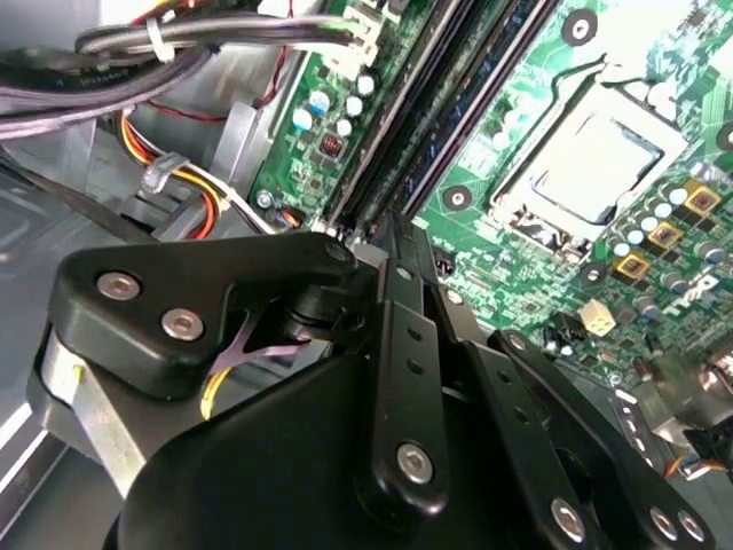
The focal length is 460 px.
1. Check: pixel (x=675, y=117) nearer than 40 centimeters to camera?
yes
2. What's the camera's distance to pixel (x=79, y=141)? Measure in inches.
I'd say 6.0 inches.
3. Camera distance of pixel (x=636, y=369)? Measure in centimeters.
Approximately 23.6 centimeters.
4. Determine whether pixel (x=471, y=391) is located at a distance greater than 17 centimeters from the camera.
no
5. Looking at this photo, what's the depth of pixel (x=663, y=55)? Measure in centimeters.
Somewhere near 15.9 centimeters.
